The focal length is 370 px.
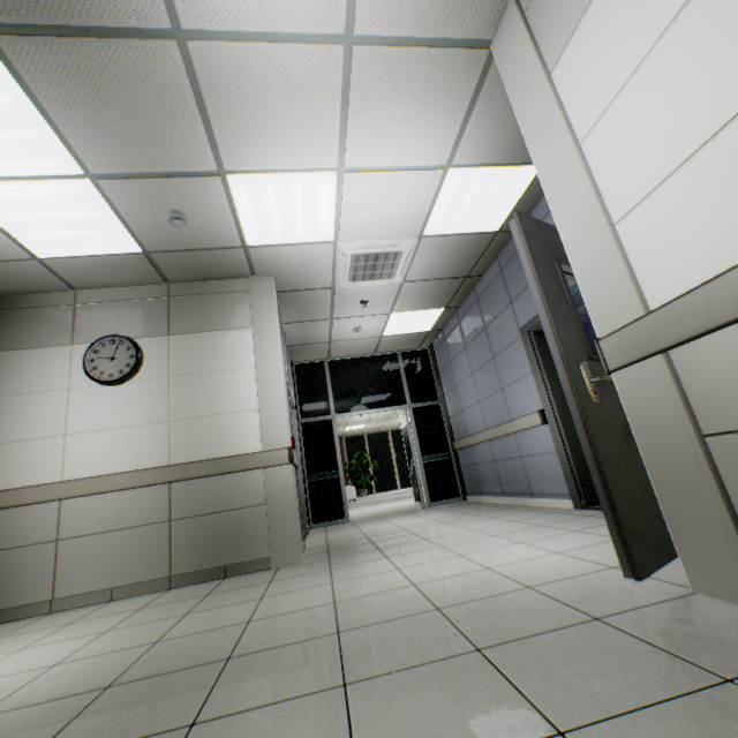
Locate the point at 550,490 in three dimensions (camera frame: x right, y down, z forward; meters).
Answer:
(2.23, 1.49, 4.52)

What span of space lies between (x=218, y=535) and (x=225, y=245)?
3.00 m

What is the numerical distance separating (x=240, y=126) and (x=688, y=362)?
3114 millimetres

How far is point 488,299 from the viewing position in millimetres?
5461

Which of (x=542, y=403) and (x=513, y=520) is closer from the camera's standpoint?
(x=513, y=520)

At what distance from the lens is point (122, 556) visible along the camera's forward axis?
352 cm

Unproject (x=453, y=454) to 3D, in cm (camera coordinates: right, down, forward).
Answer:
(173, 175, 752)

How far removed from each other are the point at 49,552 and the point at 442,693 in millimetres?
4038

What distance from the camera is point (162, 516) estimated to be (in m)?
3.67

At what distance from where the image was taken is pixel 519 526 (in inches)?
143

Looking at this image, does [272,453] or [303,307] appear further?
[303,307]

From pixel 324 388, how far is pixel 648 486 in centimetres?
619

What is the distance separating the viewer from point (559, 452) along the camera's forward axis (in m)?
4.22

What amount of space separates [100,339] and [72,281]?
2.46ft

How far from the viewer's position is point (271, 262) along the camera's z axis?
436 cm

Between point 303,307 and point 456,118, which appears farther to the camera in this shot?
point 303,307

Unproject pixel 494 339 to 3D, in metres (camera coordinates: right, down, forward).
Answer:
(1.84, -0.43, 5.43)

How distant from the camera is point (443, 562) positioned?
2748 millimetres

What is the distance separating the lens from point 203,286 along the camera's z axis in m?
4.48

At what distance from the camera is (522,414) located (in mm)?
4922

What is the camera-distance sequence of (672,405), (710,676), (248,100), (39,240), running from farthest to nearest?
(39,240) > (248,100) > (672,405) > (710,676)

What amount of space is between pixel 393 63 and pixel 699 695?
335 centimetres

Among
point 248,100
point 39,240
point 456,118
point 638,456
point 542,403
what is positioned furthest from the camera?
point 542,403
